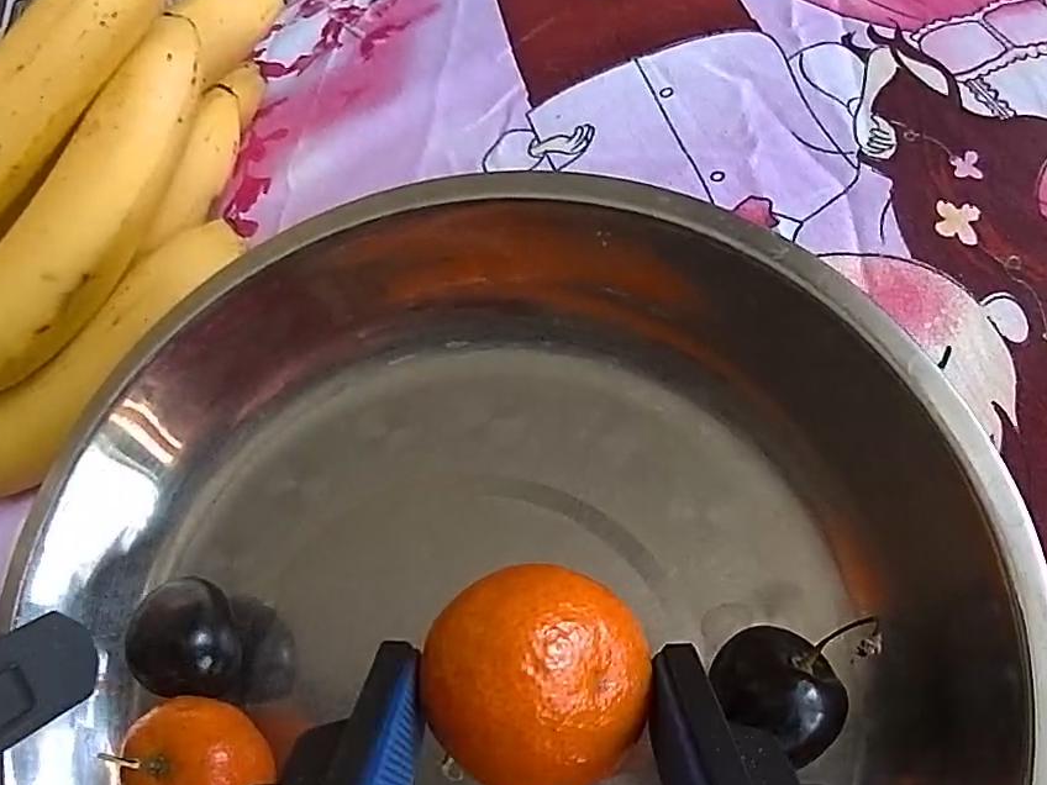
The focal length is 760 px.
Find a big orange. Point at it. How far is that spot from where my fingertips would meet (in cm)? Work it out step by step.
Where the fingertips would meet: pixel (534, 672), depth ≈ 12.9 cm
Big orange: pixel (537, 664), depth ≈ 10.6 cm
Ahead = object depth - fingertip depth = 10.6 - 12.9 = -2.3 cm
Right of the fingertips ≈ 0.0 cm
Down from the fingertips ≈ -0.8 cm
Total distance = √(ahead² + right² + down²) = √((-2.3)² + 0.0² + (-0.8)²) = 2.4 cm
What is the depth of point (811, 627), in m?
0.14
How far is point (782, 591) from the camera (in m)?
0.15
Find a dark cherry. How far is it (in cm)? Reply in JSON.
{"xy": [777, 681], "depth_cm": 12.1}
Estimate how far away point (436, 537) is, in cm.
17.4
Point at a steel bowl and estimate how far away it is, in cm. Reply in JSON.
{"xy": [454, 380], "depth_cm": 18.4}
